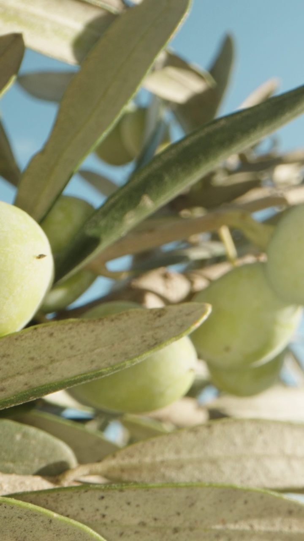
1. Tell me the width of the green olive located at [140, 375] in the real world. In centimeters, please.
Around 1.8 cm
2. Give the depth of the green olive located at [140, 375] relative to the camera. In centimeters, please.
Around 13.2 cm
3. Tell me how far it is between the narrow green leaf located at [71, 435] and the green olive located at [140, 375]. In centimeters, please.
Around 1.5 cm
